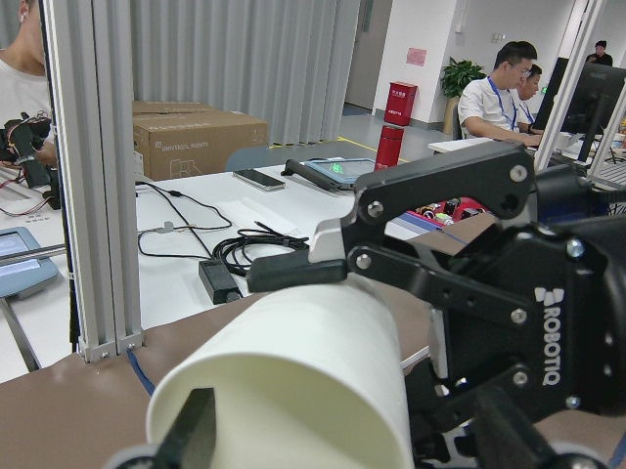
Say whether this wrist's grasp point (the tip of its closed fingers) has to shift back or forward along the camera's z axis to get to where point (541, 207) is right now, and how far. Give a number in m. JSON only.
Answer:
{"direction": "forward", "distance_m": 0.036}

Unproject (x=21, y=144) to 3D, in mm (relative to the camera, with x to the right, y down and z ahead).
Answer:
(-650, -204, 999)

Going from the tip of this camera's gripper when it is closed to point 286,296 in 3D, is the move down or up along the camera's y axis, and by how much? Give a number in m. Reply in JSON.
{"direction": "up", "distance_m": 0.036}

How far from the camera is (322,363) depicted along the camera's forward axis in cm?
11.1

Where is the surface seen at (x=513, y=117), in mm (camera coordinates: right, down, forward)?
(1019, -613, 2340)

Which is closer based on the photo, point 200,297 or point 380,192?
point 380,192

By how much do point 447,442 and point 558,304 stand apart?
0.076 metres

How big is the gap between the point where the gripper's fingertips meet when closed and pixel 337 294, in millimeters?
37

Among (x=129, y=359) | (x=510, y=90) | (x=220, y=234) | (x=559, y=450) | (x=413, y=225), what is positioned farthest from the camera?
(x=510, y=90)

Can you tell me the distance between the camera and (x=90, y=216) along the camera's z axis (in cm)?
44.5

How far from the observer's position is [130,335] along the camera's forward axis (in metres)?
0.536

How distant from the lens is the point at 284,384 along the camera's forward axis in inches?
4.67

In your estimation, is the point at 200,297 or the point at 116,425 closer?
the point at 116,425

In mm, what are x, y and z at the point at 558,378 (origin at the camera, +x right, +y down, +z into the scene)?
(91, 54, 171)

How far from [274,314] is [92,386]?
1.438 feet

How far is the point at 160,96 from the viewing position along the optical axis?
3493 millimetres

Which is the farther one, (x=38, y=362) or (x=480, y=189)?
(x=38, y=362)

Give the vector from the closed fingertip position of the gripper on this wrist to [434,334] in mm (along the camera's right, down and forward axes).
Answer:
(33, -20, 14)

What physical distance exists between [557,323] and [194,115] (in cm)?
325.2

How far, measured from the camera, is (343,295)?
166mm

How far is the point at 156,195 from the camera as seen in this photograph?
46.14 inches

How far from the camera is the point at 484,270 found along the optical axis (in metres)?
0.165

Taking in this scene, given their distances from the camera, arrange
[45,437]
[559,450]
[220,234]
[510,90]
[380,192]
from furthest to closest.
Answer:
1. [510,90]
2. [220,234]
3. [45,437]
4. [380,192]
5. [559,450]

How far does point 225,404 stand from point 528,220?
0.401 ft

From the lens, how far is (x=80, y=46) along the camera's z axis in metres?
0.381

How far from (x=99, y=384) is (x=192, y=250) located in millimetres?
473

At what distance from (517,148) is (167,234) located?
3.071 ft
